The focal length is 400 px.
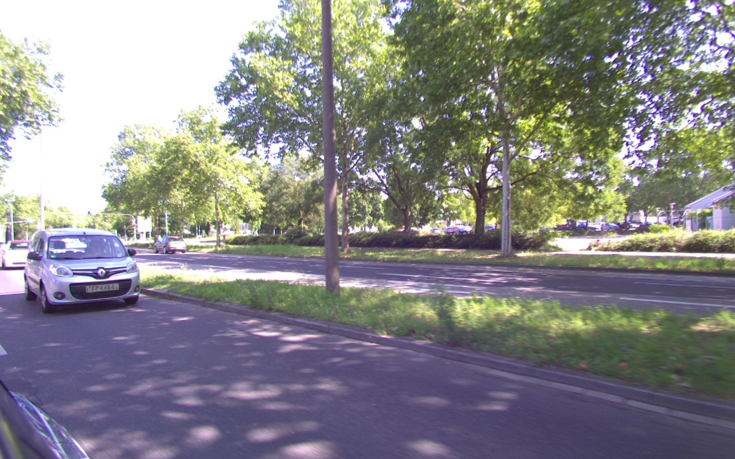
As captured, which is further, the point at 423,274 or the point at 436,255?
the point at 436,255

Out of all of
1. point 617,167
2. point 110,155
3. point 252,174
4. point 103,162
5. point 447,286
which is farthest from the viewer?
point 110,155

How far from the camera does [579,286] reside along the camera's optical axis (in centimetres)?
942

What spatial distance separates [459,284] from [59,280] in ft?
29.9

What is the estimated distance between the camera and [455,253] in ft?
74.8

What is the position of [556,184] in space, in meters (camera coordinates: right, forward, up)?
(13.42, 28.31, 3.08)

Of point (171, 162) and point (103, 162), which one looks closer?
point (171, 162)

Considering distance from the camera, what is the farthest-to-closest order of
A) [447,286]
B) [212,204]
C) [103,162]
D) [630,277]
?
[103,162], [212,204], [630,277], [447,286]

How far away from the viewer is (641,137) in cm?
1846

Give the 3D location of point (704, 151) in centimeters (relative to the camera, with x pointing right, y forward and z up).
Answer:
(1654, 1971, 374)

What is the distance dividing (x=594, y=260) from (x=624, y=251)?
167 inches

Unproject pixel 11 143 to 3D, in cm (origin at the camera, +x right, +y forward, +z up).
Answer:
(-2092, 2300, 490)

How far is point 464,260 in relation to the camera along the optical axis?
1880 cm

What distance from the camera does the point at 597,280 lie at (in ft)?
35.4

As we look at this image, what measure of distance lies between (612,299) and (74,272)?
10.9m

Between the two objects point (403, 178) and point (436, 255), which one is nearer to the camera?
point (436, 255)

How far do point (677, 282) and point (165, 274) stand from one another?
1382 cm

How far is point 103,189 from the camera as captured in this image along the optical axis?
189ft

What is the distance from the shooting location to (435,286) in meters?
9.52

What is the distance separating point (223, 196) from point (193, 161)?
192 inches

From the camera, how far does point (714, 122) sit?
18259 millimetres

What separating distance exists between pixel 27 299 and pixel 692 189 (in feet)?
284

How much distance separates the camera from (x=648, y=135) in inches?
658
